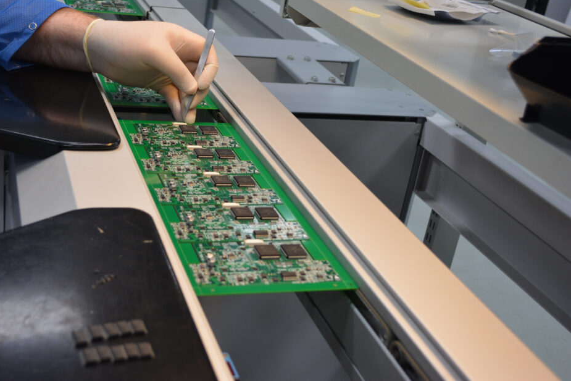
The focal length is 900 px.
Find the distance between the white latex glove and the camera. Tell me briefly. Close to 916 mm.
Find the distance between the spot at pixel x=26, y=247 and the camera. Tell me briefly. Close to 686 mm.
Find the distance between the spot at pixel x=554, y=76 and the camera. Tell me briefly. Close to 676 mm.
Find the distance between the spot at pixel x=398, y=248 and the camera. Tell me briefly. Close to 739 mm.
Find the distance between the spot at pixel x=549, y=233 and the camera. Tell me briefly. Close to 999 mm.
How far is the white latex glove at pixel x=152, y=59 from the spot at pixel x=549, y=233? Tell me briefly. roughly 477 mm
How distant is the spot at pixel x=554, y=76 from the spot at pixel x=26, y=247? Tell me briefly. About 417 mm apart.
